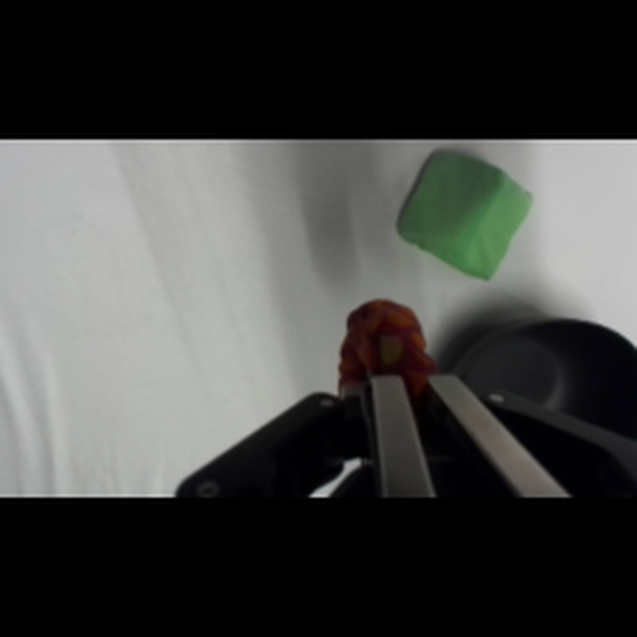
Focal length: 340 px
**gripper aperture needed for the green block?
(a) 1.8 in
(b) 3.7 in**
b

